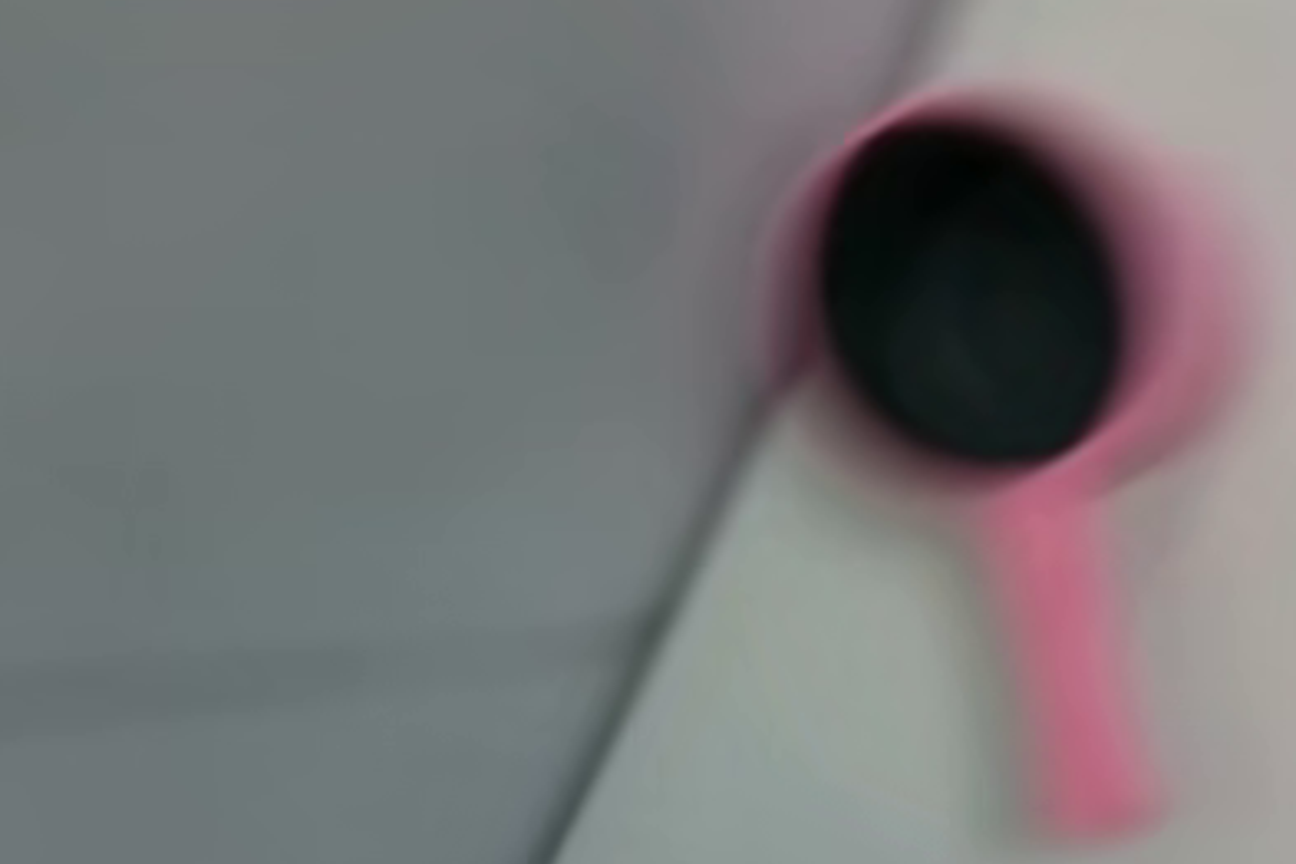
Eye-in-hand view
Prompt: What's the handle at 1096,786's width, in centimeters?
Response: About 2.4 centimeters

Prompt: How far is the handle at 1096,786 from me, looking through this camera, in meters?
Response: About 0.453 meters

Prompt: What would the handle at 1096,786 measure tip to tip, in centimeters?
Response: About 8.0 centimeters

